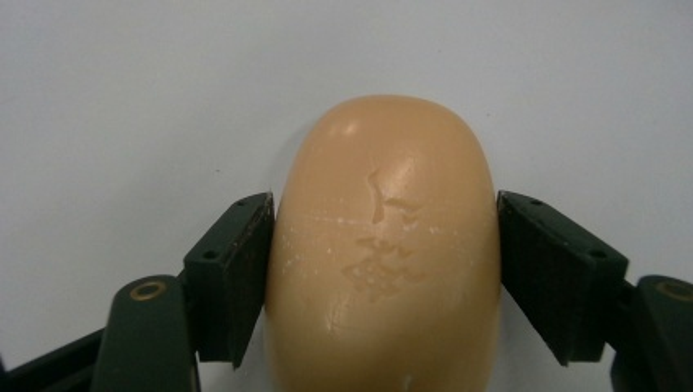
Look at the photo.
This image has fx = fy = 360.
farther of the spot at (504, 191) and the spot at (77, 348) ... the spot at (504, 191)
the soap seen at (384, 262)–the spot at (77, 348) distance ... 2 inches
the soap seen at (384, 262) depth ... 3 inches
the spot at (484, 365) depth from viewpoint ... 3 inches
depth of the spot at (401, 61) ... 5 inches
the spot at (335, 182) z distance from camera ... 3 inches
